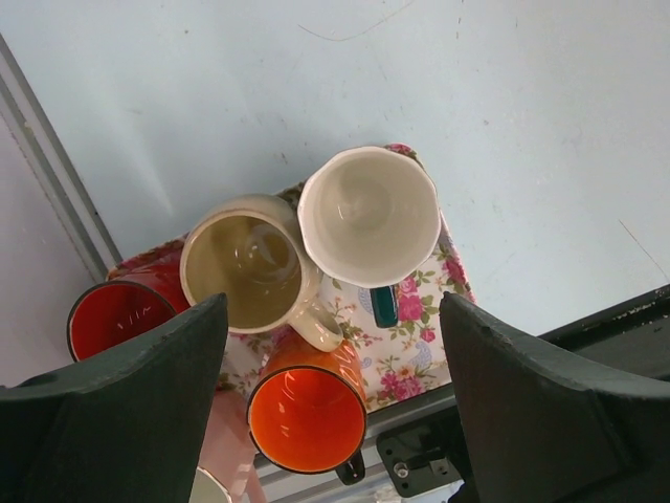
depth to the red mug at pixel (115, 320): 325 mm
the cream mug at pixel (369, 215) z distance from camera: 335 mm
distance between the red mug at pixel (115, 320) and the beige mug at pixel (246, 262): 113 mm
